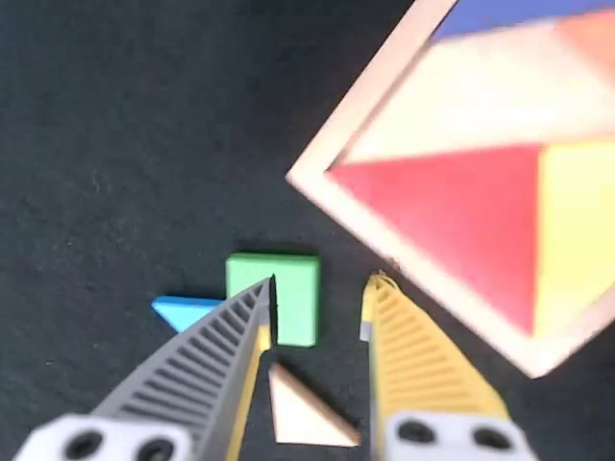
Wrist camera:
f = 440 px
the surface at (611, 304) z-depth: 0.149 m.
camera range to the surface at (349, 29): 0.142 m.
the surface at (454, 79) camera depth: 0.139 m.
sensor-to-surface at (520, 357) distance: 0.159 m.
